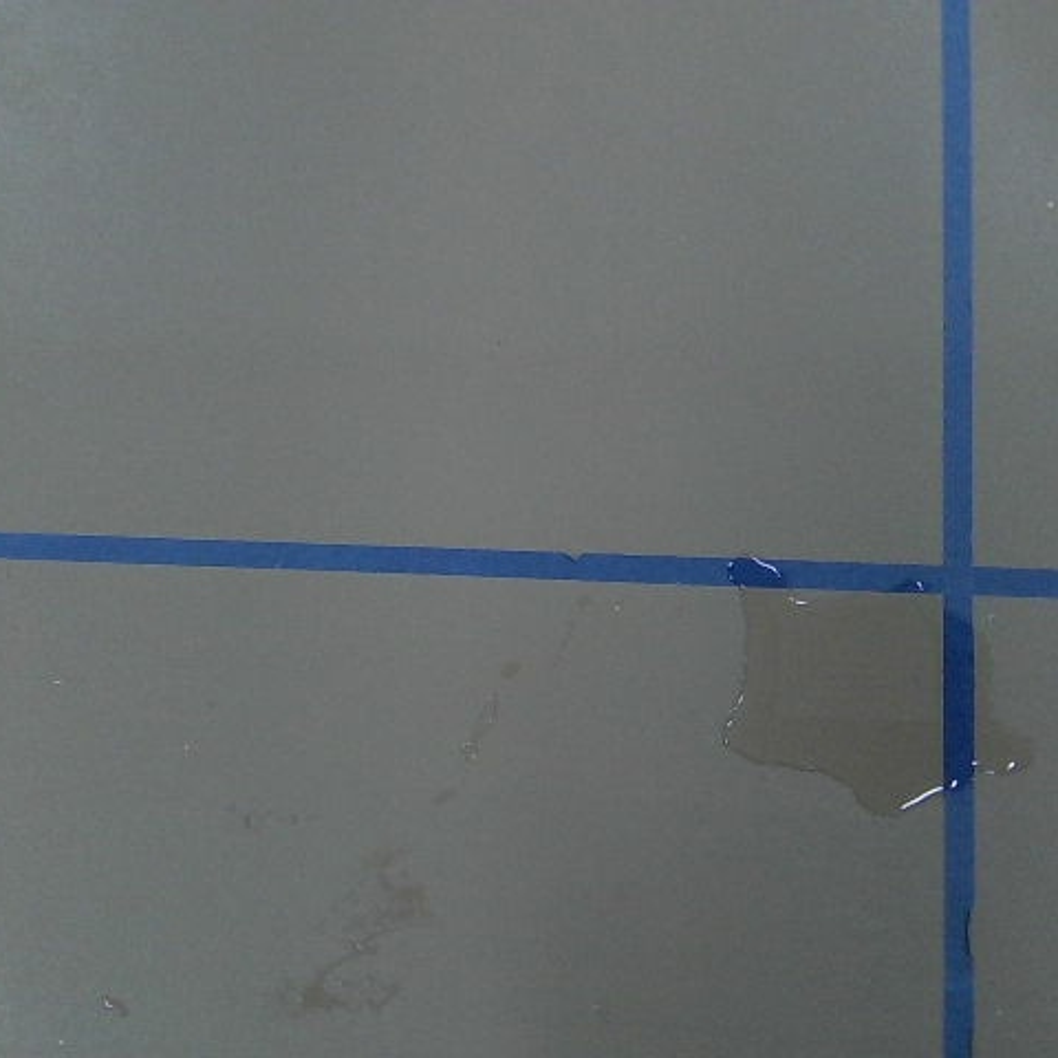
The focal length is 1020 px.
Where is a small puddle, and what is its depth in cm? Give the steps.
Position in the image: (856, 710)
Endpoints: (743, 683), (939, 691)
Size in the image = √((939 - 743)² + (691 - 683)²) = 196 px
Real size ≈ 6.6 cm
Distance = focal length × real size / size in the image = 1020 × 6.6 / 196 = 34.3 cm
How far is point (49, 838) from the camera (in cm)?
37.4
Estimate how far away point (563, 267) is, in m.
0.377
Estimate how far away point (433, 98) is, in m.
0.387
